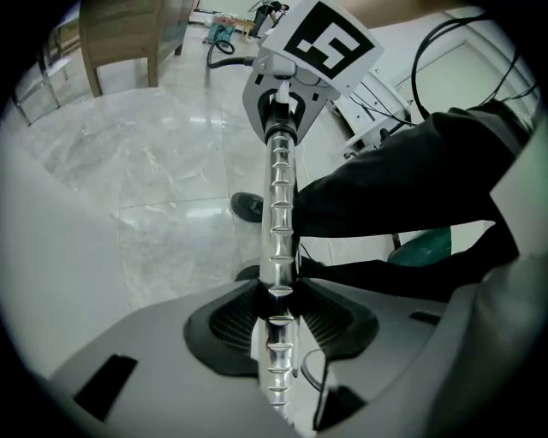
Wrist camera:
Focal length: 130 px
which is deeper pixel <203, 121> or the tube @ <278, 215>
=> pixel <203, 121>
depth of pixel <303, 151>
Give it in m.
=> 0.805
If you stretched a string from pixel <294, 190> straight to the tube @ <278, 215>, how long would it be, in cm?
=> 2.7
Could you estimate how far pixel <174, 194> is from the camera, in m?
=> 0.378
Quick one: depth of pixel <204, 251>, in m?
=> 0.388
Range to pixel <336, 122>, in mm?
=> 1422
